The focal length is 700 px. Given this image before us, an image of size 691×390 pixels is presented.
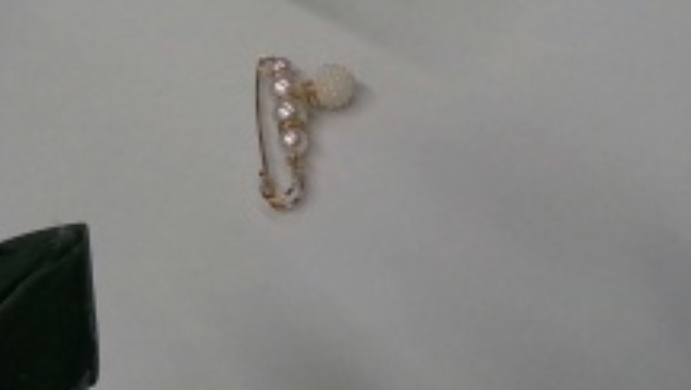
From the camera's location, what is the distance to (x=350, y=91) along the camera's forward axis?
0.630ft

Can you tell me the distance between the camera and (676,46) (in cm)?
17.7

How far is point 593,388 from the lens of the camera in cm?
13.3

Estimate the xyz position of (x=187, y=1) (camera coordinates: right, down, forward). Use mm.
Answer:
(-56, -68, 245)

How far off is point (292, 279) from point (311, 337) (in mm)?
16

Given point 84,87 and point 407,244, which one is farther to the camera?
point 84,87

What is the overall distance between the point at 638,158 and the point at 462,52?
5.9cm

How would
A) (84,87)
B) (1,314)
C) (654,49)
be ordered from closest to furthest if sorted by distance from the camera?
1. (1,314)
2. (654,49)
3. (84,87)

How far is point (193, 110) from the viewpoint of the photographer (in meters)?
0.21

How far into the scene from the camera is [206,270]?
0.17 m

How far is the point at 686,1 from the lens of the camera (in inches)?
7.25

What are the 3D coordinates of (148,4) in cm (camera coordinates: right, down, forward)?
(-7.1, -6.9, 25.1)

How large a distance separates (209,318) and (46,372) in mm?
93

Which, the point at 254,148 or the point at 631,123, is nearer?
the point at 631,123

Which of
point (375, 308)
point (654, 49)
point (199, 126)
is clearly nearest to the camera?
point (375, 308)

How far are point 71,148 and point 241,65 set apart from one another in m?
0.06

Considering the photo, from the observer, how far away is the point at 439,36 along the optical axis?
201mm

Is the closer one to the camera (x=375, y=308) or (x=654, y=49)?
(x=375, y=308)

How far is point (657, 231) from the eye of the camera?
148 millimetres

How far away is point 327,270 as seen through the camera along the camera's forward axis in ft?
0.54

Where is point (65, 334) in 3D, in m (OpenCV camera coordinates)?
(-0.031, 0.015, 0.078)

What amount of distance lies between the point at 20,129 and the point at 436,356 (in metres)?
0.16
